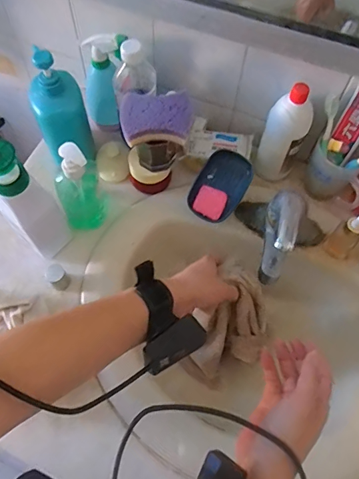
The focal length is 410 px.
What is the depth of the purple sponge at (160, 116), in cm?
59.2
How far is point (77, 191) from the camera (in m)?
0.602
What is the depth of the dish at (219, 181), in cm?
65.8
